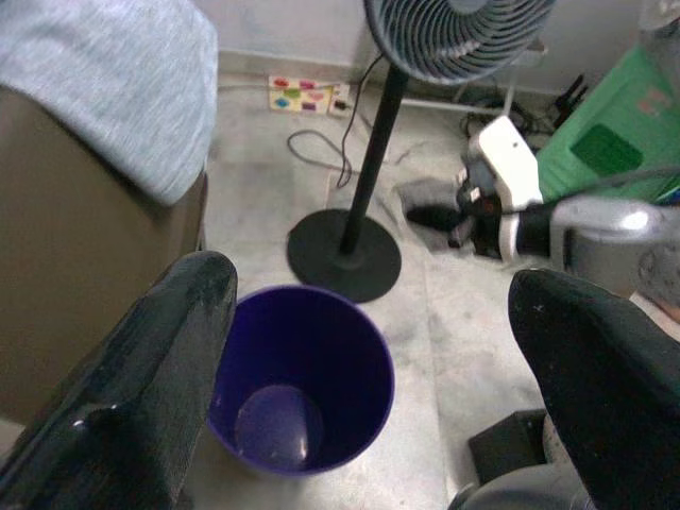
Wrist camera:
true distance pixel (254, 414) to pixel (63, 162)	27.3 inches.
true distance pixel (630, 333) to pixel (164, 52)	11.5 inches.
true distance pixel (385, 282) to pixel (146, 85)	32.9 inches.
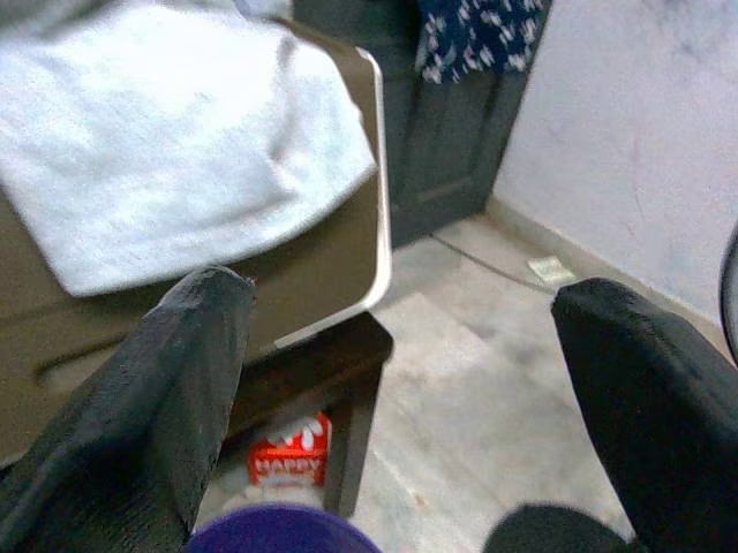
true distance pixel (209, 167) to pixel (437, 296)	39.4 inches.
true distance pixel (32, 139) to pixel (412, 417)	32.5 inches.
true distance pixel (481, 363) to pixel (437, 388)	5.2 inches.
